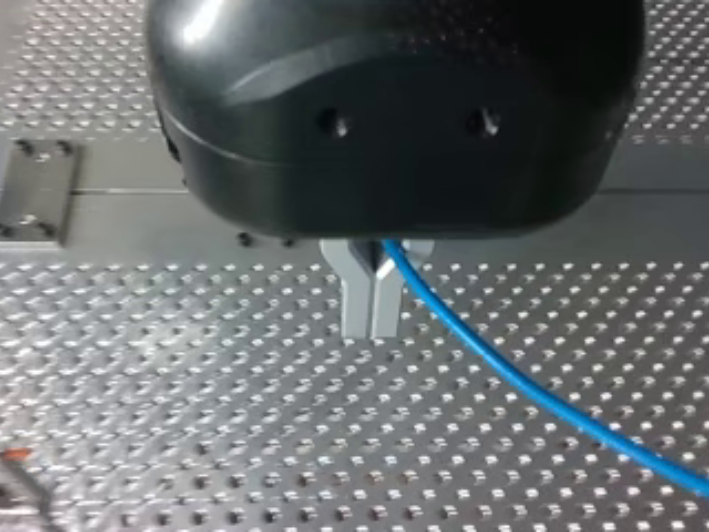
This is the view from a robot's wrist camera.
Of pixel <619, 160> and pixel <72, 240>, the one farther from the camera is pixel <619, 160>.
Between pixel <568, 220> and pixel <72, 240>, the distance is 0.363 m.
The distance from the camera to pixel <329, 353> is 0.437 m.
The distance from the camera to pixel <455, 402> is 0.423 m.
